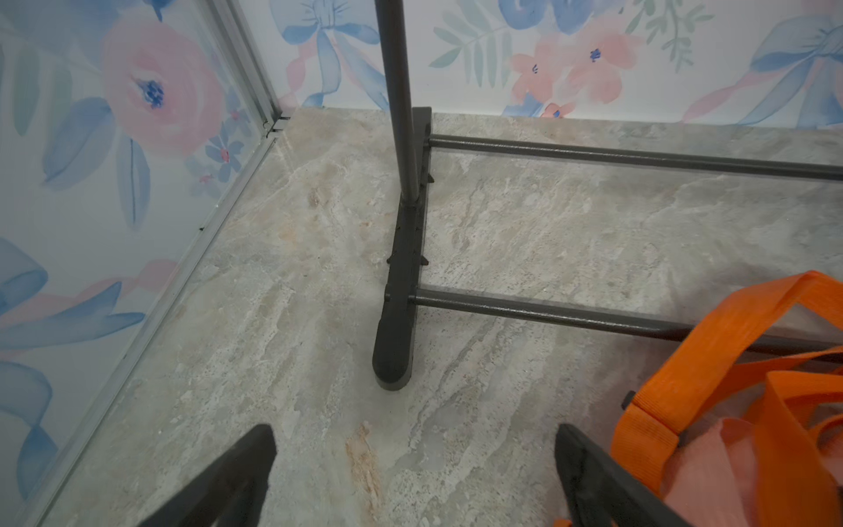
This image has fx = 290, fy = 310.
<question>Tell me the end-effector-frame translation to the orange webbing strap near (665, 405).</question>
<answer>5.7 inches right / 2.2 inches down / 2.2 inches forward.</answer>
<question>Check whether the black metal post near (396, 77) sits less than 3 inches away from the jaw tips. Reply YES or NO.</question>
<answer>NO.</answer>
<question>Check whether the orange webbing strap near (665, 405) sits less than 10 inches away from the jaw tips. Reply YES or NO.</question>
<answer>YES.</answer>
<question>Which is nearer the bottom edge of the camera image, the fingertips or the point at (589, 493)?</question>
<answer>The point at (589, 493).</answer>
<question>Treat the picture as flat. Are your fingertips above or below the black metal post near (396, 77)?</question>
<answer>Below.</answer>
